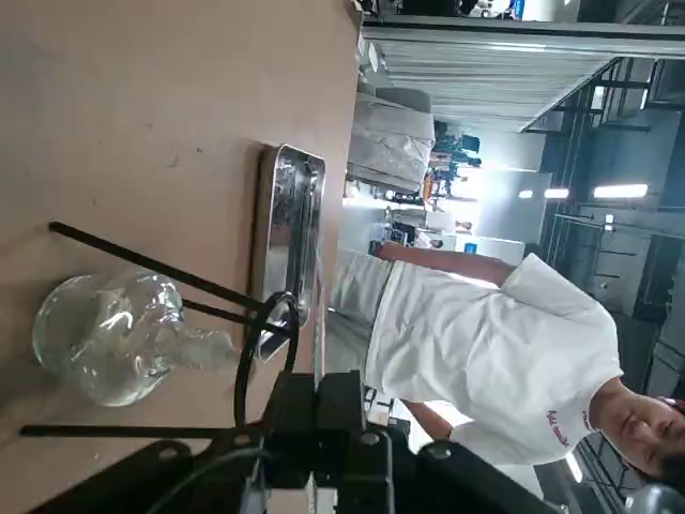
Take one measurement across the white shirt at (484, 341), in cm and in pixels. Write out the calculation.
True span ≈ 52.9 cm
Endpoints: (389, 279), (587, 409)
Span in the image = √((587 - 389)² + (409 - 279)²) = 237 px
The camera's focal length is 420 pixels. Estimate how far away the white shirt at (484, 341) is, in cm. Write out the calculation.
Distance = focal length · true span / span in the image = 420 · 52.9 / 237 = 93.7 cm
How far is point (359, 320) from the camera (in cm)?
107.5
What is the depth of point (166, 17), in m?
0.281
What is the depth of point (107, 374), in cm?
21.4
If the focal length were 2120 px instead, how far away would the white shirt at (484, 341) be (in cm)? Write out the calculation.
Distance = focal length · true span / span in the image = 2120 · 52.9 / 237 = 473.2 cm
